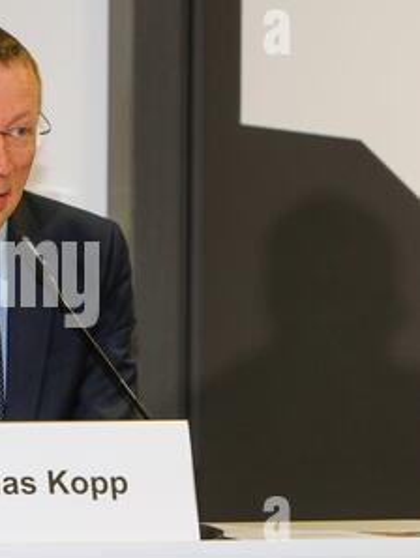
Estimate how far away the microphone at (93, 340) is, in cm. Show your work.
Opposite edges: (22, 236), (146, 419)
Real span across the view ~ 28.5 cm
Apparent span = sqrt((146 - 22)**2 + (419 - 236)**2) = 221 px
Focal length ~ 3410 px
Depth = focal length * real span / apparent span = 3410 * 28.5 / 221 = 439.8 cm
